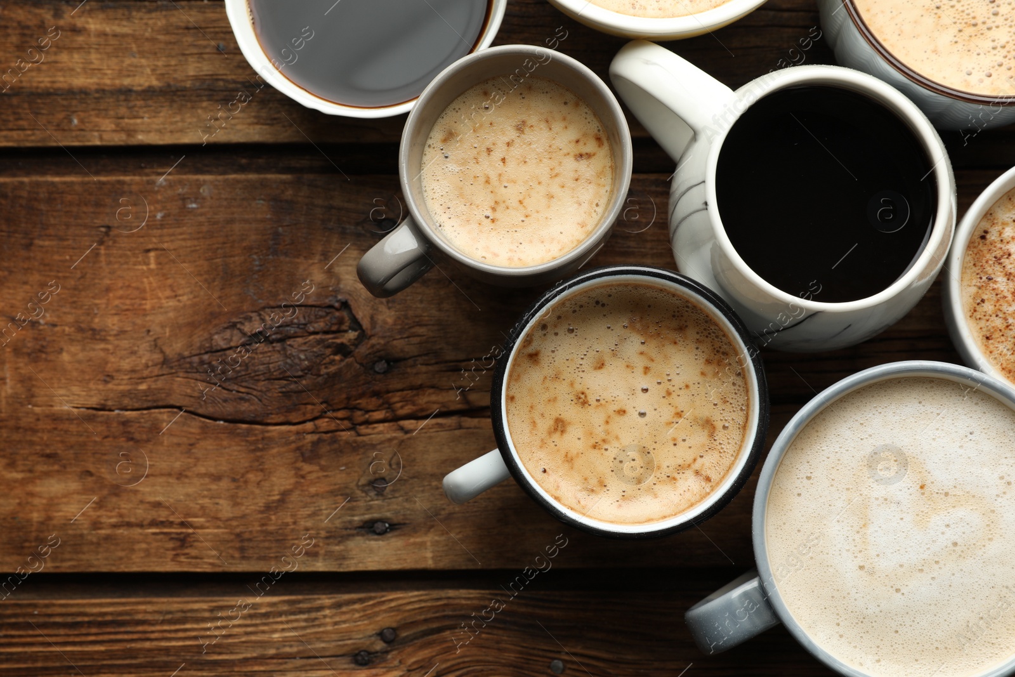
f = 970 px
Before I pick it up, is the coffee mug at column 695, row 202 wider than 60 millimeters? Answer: yes
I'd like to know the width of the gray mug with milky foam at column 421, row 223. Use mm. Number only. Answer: 77
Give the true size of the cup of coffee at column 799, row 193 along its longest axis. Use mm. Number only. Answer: 121
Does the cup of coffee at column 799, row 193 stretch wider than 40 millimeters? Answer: yes
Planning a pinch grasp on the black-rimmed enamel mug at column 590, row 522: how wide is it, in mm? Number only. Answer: 88
